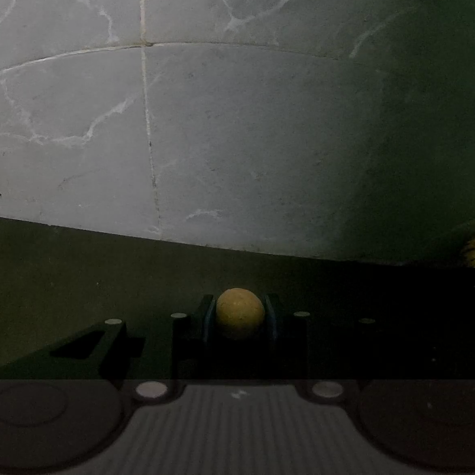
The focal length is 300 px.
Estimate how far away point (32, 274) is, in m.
0.188
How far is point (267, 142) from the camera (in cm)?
17.1
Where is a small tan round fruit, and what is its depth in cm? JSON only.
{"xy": [240, 309], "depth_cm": 13.6}
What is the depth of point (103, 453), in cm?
3.7
